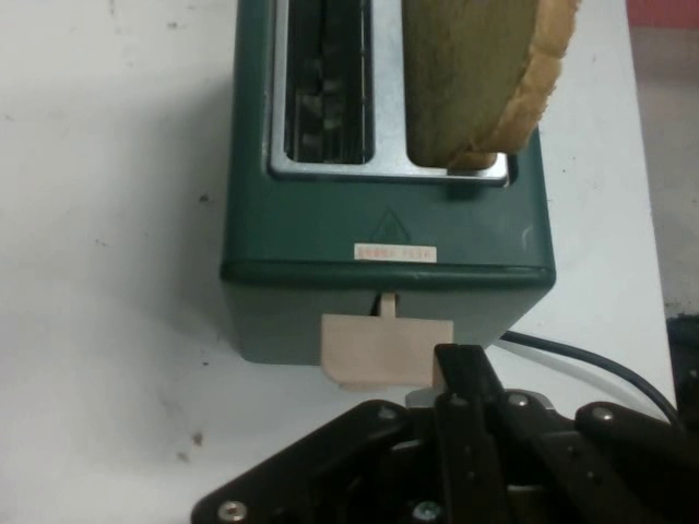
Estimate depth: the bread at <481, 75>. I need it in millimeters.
230 millimetres.

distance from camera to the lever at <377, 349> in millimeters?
242 millimetres.

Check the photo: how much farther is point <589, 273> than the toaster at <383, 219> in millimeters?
159 millimetres.

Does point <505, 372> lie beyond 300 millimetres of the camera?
Yes.

